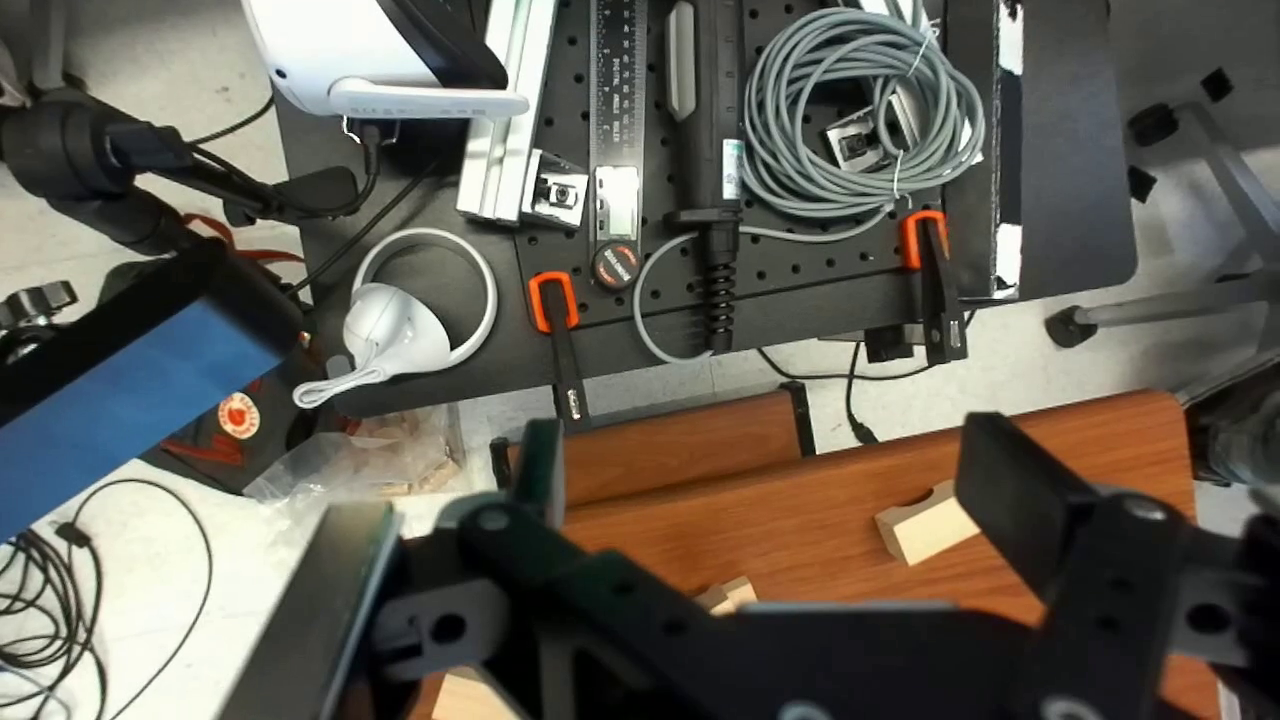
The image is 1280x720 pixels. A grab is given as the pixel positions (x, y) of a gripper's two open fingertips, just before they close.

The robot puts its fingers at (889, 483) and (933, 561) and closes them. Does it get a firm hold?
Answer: Yes

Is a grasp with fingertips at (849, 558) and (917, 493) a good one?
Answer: No

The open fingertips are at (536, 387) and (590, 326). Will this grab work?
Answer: Yes

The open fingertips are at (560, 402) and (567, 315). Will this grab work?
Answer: No

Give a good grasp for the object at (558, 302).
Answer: [[536, 357], [588, 341]]

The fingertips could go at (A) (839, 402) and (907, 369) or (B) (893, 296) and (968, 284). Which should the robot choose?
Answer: B

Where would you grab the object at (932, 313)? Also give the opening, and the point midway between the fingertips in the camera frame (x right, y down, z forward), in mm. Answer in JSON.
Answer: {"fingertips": [[899, 306], [962, 290]], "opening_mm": 49, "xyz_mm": [211, -46, 532]}

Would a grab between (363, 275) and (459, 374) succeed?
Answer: Yes

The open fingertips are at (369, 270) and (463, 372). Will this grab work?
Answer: Yes

